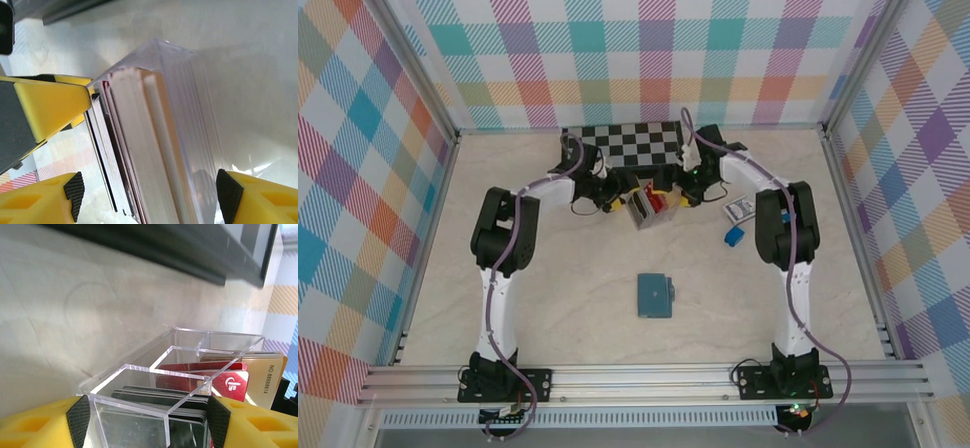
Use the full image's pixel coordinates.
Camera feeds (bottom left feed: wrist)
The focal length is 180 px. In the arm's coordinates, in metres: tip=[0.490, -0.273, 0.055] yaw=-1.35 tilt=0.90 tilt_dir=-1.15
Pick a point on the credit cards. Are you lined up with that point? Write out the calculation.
Credit cards: pixel (227, 383)
Going straight down, the gripper lands at: (148, 406)
Offset right in the picture ≈ 0.047 m
Offset up in the picture ≈ 0.000 m
Picture right, in the arm's axes = (cos(yaw), sin(yaw)) = (cos(-1.35), sin(-1.35)) = (0.219, -0.976)
Picture up, in the arm's axes = (-sin(yaw), cos(yaw)) = (0.976, 0.219)
Move = offset right · picture right + offset up · picture up = 0.047 · (0.219, -0.976) + 0.000 · (0.976, 0.219) = (0.010, -0.046) m
Target = tip + move = (0.490, -0.273) + (0.010, -0.046) = (0.500, -0.319) m
Length of the move = √(0.010² + (-0.046)²) = 0.047 m
Lined up (within 0.02 m)? 0.047 ≥ 0.02, so no
